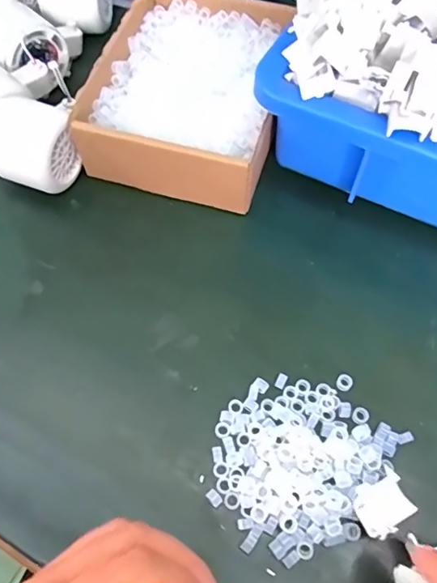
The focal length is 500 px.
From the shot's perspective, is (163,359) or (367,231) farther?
(367,231)

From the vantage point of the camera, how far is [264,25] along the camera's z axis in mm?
399

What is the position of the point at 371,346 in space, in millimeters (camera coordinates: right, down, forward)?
(97, 35, 317)

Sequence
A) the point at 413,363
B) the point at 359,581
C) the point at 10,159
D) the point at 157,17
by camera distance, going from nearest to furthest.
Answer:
the point at 359,581, the point at 413,363, the point at 10,159, the point at 157,17

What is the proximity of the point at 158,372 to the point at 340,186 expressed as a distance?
0.186 meters

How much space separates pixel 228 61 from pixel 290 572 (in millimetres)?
356

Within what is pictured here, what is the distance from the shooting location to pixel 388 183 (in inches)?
12.96

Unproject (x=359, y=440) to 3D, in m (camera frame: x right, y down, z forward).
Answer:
(0.079, 0.084, 0.280)

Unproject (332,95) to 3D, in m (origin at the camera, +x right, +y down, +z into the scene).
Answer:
(0.069, -0.120, 0.308)

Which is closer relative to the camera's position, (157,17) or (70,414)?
(70,414)

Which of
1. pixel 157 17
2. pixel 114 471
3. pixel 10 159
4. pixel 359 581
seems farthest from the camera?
pixel 157 17

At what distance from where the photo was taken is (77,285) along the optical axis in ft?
1.122

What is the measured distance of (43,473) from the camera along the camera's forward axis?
0.284m

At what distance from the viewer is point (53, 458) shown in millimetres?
287

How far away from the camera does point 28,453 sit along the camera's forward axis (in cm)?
28.8

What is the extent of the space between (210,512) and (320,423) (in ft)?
0.262

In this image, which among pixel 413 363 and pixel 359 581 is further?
pixel 413 363

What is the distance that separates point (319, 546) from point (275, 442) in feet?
0.185

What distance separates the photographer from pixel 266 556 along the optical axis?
258mm

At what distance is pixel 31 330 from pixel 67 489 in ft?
0.341

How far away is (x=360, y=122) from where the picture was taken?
0.986 ft

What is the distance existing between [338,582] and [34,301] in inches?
9.69

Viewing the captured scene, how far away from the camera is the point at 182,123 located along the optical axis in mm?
375
